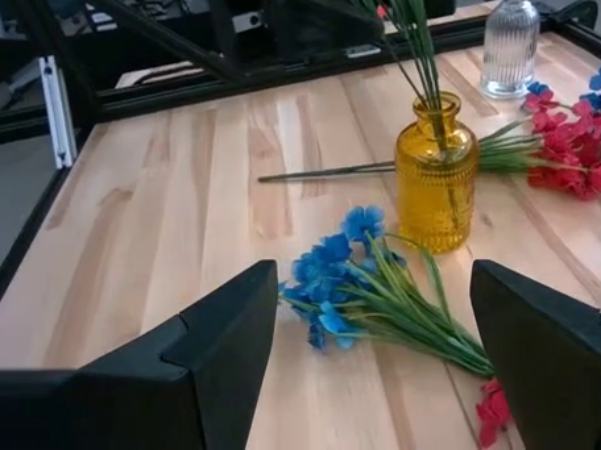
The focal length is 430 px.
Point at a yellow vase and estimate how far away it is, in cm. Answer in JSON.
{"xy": [435, 166], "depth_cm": 31.2}
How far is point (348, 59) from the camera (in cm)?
64.6
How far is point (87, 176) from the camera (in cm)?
52.5
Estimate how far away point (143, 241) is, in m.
0.42
